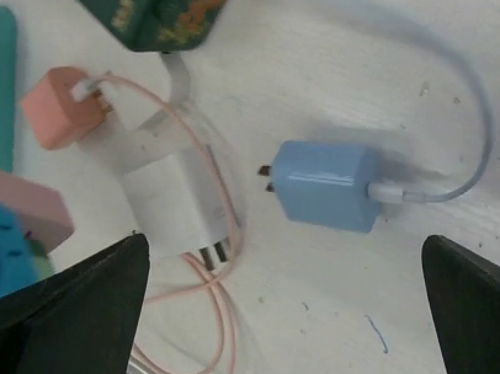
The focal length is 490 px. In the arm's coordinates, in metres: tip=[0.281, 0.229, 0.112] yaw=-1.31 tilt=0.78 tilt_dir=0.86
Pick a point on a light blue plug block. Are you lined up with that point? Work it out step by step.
Light blue plug block: at (319, 180)
Where the gripper would land, going straight down: (370, 191)
Gap right in the picture: about -0.021 m
Gap up in the picture: about 0.004 m
Picture right, in the arm's axes = (cos(yaw), sin(yaw)) = (cos(-1.31), sin(-1.31)) = (0.258, -0.966)
Picture up, in the arm's axes = (-sin(yaw), cos(yaw)) = (0.966, 0.258)
Move = gap right * picture right + gap up * picture up = -0.021 * (0.258, -0.966) + 0.004 * (0.966, 0.258) = (-0.002, 0.021) m
Target = tip + move = (0.281, 0.229) + (-0.002, 0.021) = (0.279, 0.250) m
Length of the move = sqrt((-0.002)^2 + 0.021^2) = 0.021 m
Lined up (within 0.02 m)? 0.021 >= 0.02, so no
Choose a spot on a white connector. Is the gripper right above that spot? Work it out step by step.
White connector: at (174, 198)
Where the gripper would land, going straight down: (370, 191)
Gap right in the picture: about -0.115 m
Gap up in the picture: about -0.018 m
Picture right, in the arm's axes = (cos(yaw), sin(yaw)) = (cos(-1.31), sin(-1.31)) = (0.258, -0.966)
Picture up, in the arm's axes = (-sin(yaw), cos(yaw)) = (0.966, 0.258)
Move = gap right * picture right + gap up * picture up = -0.115 * (0.258, -0.966) + (-0.018) * (0.966, 0.258) = (-0.047, 0.106) m
Target = tip + move = (0.281, 0.229) + (-0.047, 0.106) = (0.234, 0.335) m
Length of the move = sqrt((-0.047)^2 + 0.106^2) = 0.116 m
Lined up (within 0.02 m)? 0.116 >= 0.02, so no
